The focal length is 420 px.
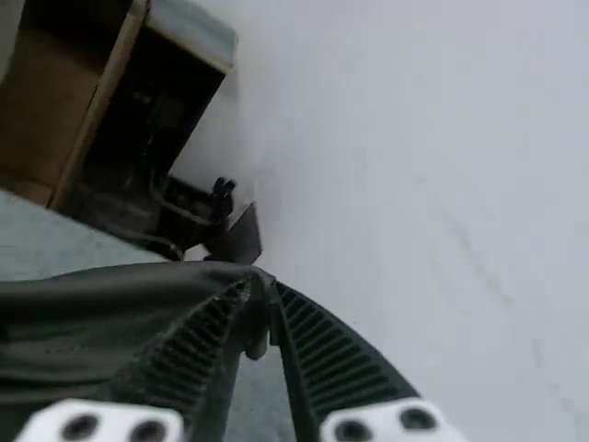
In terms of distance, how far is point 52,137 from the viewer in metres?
1.036

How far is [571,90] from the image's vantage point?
1.855 ft

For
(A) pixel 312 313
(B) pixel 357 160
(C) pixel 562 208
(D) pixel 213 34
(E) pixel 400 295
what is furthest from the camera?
(D) pixel 213 34

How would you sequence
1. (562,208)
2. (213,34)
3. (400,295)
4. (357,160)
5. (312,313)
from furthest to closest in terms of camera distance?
1. (213,34)
2. (357,160)
3. (400,295)
4. (562,208)
5. (312,313)

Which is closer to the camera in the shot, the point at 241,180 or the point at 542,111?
the point at 542,111

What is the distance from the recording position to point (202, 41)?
1255 millimetres

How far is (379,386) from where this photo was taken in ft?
0.283

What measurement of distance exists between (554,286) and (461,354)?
14.5 cm

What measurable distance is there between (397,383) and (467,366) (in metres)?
0.526

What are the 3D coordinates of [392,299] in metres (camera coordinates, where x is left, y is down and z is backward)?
(-0.170, 0.138, -0.688)

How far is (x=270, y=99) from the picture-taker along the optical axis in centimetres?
142.6

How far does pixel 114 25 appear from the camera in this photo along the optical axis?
1.045m

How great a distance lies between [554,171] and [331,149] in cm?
54.7

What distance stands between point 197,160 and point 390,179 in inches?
37.36

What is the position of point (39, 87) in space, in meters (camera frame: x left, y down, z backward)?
(0.582, -0.297, -0.977)

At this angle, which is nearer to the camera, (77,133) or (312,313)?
(312,313)

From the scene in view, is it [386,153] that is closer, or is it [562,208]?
[562,208]

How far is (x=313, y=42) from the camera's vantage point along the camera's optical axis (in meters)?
1.286

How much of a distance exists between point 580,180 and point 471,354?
0.833 ft

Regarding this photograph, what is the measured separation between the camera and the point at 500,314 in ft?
1.742

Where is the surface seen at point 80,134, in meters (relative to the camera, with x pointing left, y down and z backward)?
(0.520, -0.201, -1.048)

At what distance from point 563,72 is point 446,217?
0.840 ft

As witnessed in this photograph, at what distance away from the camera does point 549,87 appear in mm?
595
